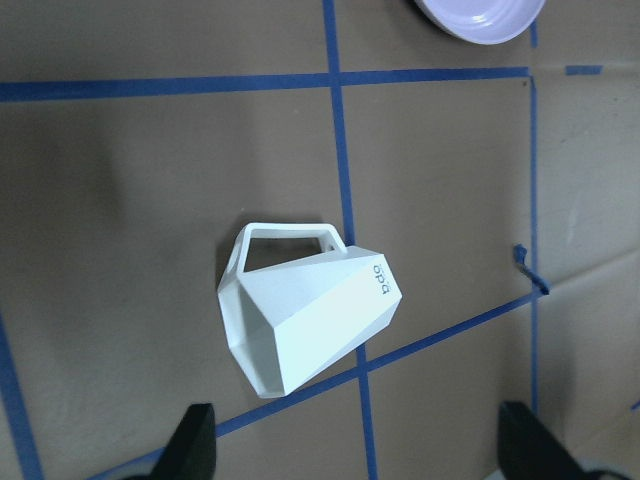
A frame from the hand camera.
**Could you estimate how far the plate at x=485, y=22 is from the fingertips of the gripper, in m?**
0.379m.

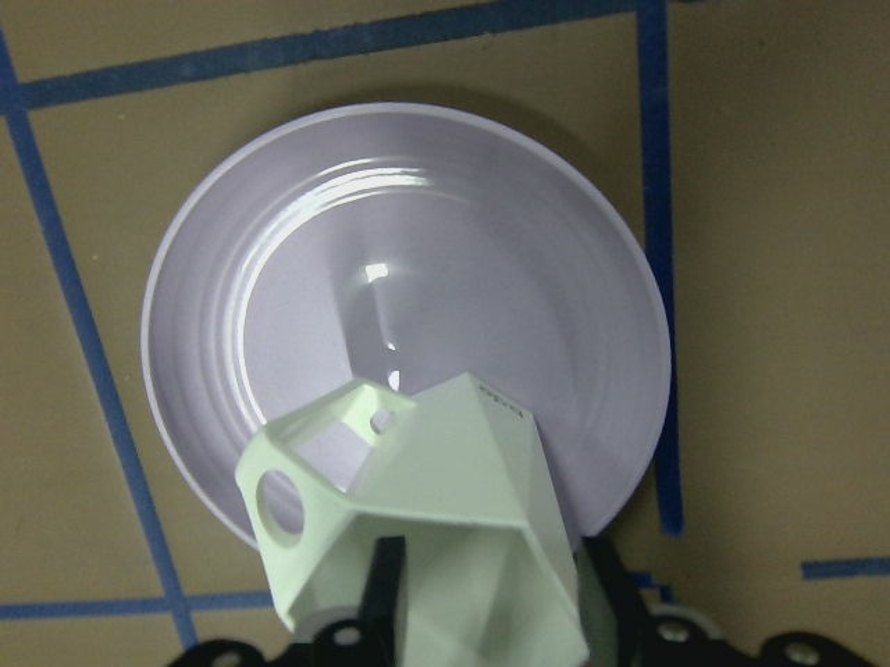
**Could you estimate how far the plate at x=403, y=246 is from the fingertips of the gripper, in m?**
0.130m.

